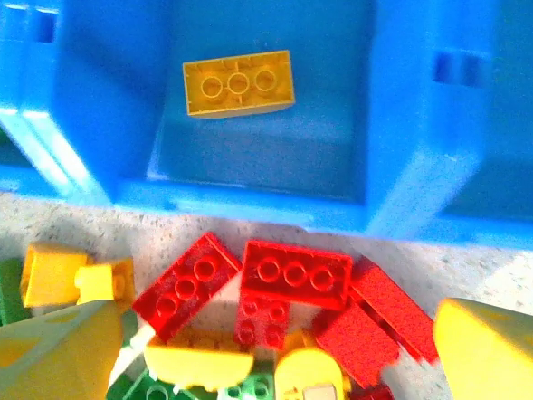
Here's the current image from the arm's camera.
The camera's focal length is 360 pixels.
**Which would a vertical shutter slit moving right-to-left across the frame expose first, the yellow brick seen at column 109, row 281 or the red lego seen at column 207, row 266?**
the red lego

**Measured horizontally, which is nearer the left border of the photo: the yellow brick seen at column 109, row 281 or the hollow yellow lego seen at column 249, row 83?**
the yellow brick

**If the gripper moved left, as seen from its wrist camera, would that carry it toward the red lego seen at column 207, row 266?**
yes

